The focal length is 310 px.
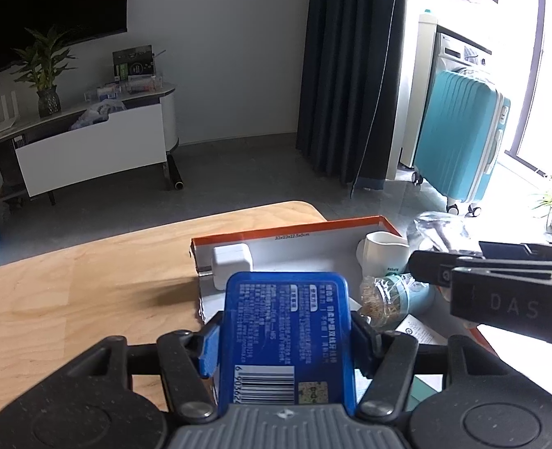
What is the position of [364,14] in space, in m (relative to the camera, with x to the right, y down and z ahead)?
(0.325, -0.812, 0.927)

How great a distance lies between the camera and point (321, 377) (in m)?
0.106

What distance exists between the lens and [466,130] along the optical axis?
3.368ft

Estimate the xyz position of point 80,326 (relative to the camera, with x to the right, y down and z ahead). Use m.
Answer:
(-0.206, 0.100, 0.258)

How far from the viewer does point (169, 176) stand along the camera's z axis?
1251 millimetres

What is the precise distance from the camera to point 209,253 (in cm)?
31.4

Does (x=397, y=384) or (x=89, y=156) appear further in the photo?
(x=89, y=156)

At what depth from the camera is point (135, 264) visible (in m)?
0.341

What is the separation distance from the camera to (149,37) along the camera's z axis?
1.129 m

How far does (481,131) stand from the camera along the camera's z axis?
97.1cm

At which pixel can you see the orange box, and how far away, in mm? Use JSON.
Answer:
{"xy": [289, 228], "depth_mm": 331}

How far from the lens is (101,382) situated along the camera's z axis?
0.061 metres

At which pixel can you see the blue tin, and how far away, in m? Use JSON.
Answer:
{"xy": [287, 334], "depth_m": 0.117}

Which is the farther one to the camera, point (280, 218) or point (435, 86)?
point (435, 86)

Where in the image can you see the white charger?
[232,265]

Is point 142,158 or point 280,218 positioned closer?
point 280,218

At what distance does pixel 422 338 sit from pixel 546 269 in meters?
0.169

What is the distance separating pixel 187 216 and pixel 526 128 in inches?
101.72

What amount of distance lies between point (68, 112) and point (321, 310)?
1.257 m

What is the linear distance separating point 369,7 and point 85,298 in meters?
1.242
